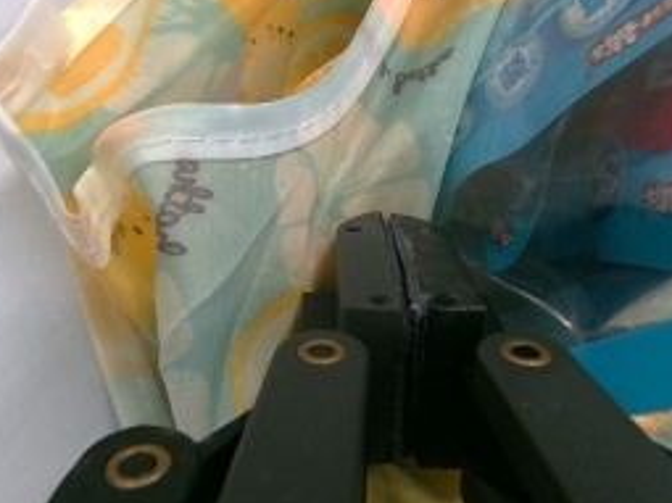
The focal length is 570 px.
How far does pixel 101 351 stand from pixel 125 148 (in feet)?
0.115

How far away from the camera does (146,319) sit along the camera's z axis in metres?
0.085

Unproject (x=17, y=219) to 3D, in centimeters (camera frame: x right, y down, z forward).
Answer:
(-5.2, -0.5, 9.3)

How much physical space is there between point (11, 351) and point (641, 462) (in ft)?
0.275

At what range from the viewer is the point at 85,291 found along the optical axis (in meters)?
0.093

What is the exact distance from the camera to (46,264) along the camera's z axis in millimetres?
93

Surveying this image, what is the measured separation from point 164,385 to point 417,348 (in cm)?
4.0

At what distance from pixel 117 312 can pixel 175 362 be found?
0.020m

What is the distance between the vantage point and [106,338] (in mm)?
92

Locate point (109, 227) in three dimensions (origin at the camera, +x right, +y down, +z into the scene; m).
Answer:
(-0.032, -0.003, 0.079)

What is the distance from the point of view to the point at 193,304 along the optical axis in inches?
3.19

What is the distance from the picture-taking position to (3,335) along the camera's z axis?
8.6cm

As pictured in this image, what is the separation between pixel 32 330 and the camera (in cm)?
8.8

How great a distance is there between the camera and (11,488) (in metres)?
0.079

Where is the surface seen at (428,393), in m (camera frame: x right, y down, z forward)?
(0.012, 0.018, 0.074)

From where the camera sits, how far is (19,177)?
0.096 m
